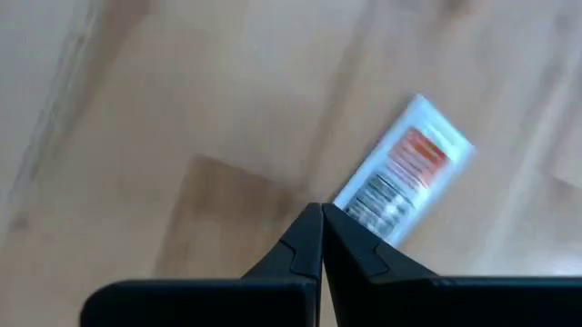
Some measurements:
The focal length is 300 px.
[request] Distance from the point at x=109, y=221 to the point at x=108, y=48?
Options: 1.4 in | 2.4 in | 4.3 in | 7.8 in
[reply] 2.4 in
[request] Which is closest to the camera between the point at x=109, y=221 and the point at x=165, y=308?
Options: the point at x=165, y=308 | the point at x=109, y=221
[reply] the point at x=165, y=308
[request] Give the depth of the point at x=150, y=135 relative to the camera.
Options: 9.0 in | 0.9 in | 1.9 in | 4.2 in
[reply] 4.2 in
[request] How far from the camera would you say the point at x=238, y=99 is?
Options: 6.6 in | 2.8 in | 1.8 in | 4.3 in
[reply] 4.3 in
